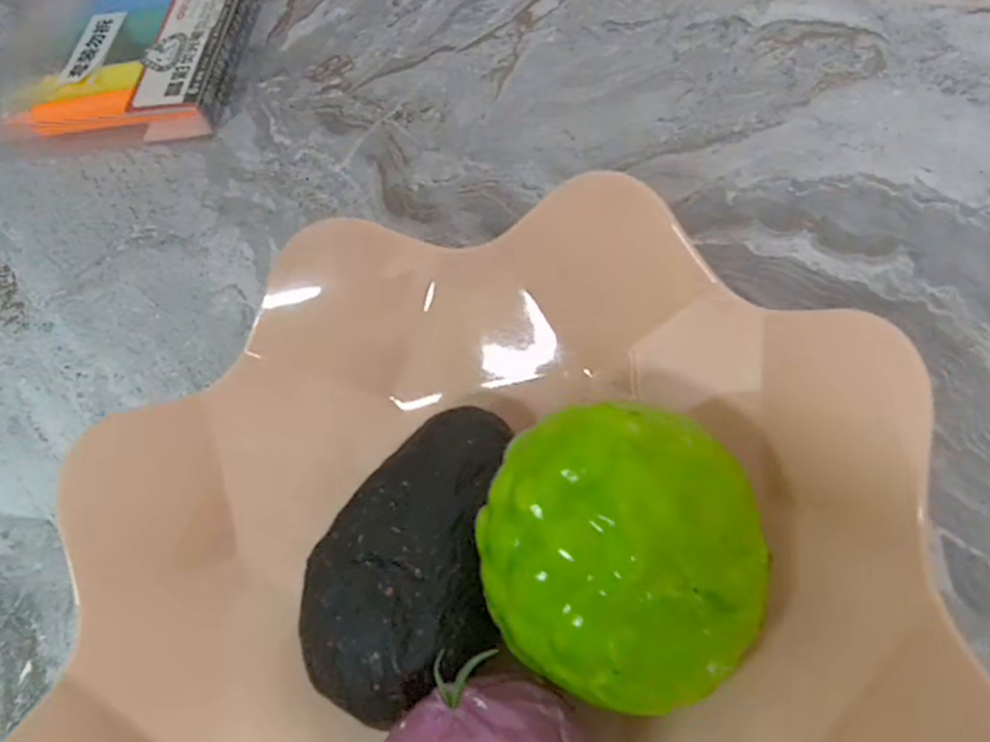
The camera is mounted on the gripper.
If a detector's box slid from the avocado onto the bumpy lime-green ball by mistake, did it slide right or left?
Right
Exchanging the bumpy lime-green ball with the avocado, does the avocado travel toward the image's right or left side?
Right
